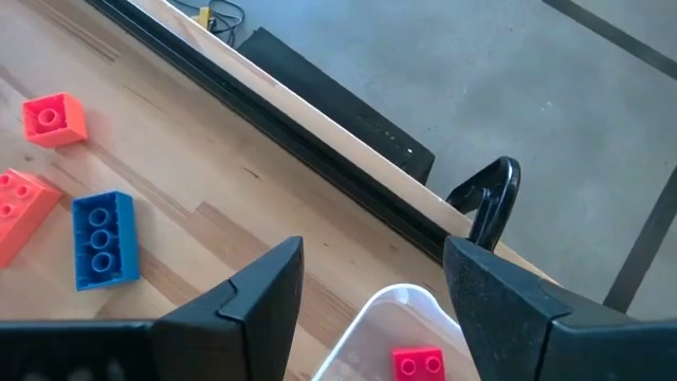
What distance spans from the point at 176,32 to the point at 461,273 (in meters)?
0.32

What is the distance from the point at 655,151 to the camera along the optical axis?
47.40 inches

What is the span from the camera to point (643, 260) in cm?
110.6

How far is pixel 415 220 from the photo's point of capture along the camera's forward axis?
0.25m

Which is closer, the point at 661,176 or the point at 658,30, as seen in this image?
the point at 661,176

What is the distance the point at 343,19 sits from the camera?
1.28 metres

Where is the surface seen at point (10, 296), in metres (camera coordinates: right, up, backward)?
(-0.245, -0.077, -0.249)

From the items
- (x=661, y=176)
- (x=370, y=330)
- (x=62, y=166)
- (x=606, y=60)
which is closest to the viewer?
(x=370, y=330)

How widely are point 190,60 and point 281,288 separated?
27.7 cm

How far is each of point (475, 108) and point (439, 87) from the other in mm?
148

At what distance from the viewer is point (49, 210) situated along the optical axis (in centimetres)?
26.3

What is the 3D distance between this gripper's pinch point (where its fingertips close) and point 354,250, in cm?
15.6

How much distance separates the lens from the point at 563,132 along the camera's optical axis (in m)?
1.21

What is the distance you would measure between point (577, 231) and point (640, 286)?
0.822 feet

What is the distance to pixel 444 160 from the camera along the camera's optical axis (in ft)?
3.80

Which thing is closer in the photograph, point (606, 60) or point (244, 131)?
point (244, 131)

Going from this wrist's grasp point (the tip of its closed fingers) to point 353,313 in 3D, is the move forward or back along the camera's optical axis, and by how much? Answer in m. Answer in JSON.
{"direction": "forward", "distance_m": 0.142}

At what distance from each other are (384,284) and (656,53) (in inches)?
65.95

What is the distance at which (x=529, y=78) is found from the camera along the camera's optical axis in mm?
1257

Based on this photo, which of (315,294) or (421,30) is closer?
(315,294)

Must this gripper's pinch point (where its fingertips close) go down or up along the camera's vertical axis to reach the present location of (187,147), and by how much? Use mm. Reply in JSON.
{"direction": "up", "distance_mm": 55}

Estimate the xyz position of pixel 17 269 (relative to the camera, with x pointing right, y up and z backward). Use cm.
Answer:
(-24.5, -5.8, -25.4)

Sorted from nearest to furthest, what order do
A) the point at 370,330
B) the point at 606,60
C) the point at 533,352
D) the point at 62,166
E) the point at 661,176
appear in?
the point at 533,352
the point at 370,330
the point at 62,166
the point at 661,176
the point at 606,60

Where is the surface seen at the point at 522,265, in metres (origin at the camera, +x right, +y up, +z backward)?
(0.135, -0.056, -0.261)

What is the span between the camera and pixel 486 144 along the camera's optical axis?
118.0 cm

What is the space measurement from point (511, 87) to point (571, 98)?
0.744 feet

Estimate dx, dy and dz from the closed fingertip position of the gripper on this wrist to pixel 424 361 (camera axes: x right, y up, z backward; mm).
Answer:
(41, -92, -113)
